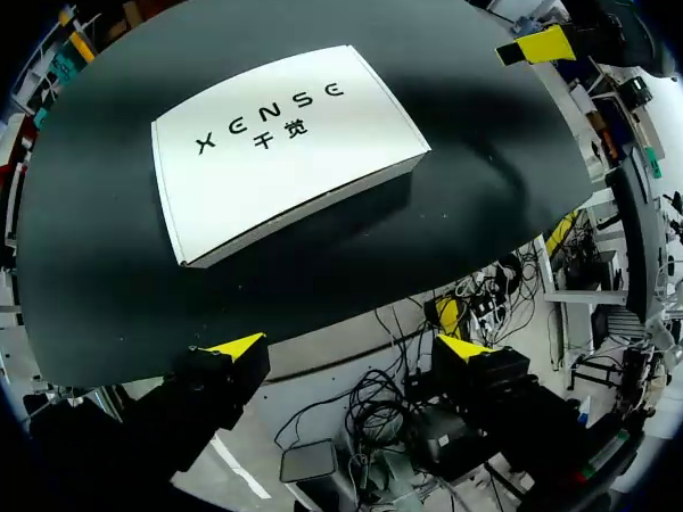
Estimate the distance from the camera to the flat white cardboard box at pixel (287, 145). [meters]
Around 0.151 m.
The surface at (159, 147) — depth (meters)?
Around 0.140 m.
Checking: how far is the surface at (269, 335) from my camera right now (meters)?
Around 0.178 m.
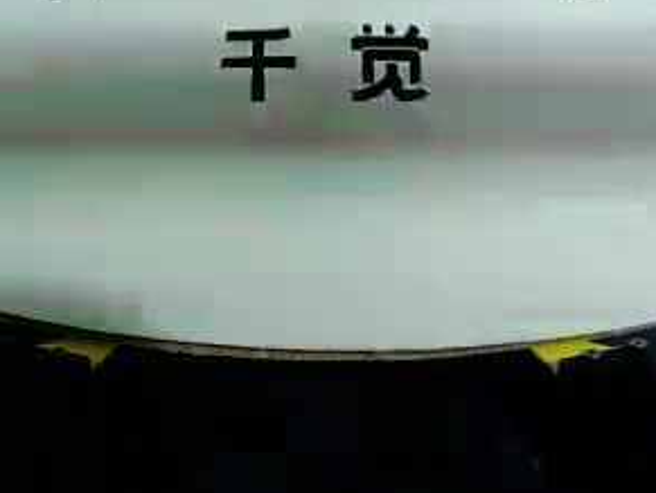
Estimate the distance from the camera to the box lid at pixel (323, 142). [meters]
Around 0.079 m.
The surface at (364, 59) — depth (meters)?
Around 0.077 m.
Checking: how far is the surface at (557, 334) from my camera right now (meters)?
Around 0.086 m.
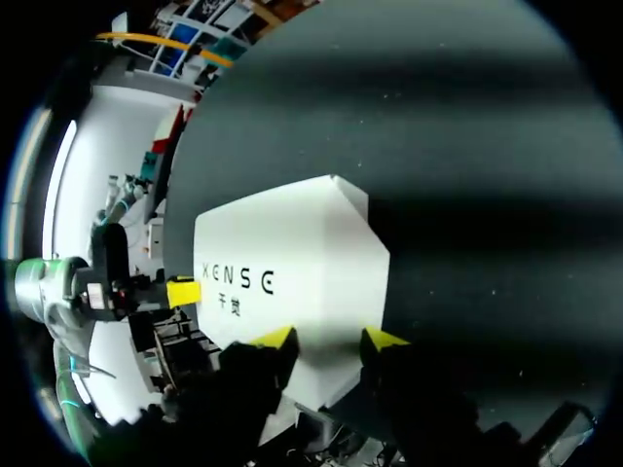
Estimate the distance from the camera to the box at pixel (293, 252). [meters]
Around 0.116 m.
The surface at (224, 300) — depth (meters)?
Around 0.167 m.
Checking: how far is the surface at (234, 224) from my camera right now (meters)?
Around 0.159 m.
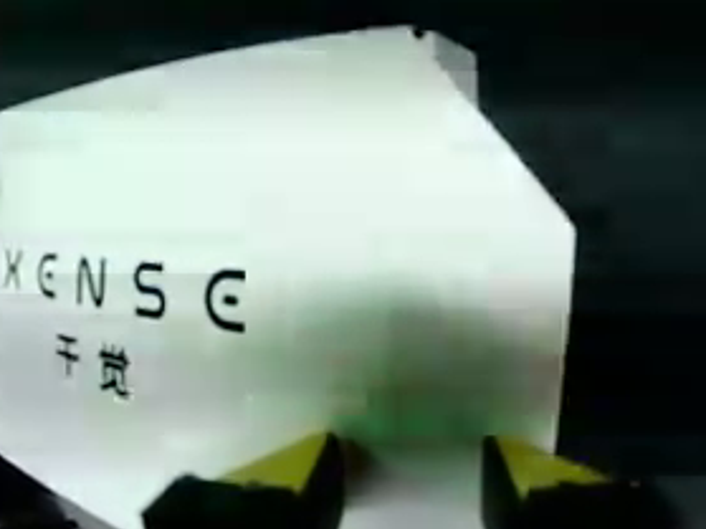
Estimate the distance from the camera to the surface at (18, 3). [meters]
Around 0.233 m.
The box at pixel (269, 196) — depth (meters)?
Around 0.133 m.
Checking: how far is the surface at (370, 11) from my camera right now (meters)?
Around 0.147 m.
